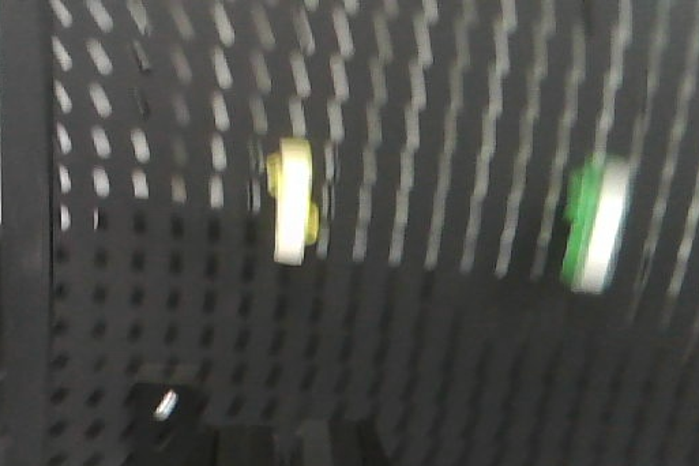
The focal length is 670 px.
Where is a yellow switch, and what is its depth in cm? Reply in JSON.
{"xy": [294, 202], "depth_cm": 27.8}
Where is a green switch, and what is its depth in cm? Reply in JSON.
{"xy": [589, 226], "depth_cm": 28.7}
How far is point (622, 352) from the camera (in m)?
0.317
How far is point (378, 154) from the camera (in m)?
0.288
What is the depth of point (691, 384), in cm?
32.4
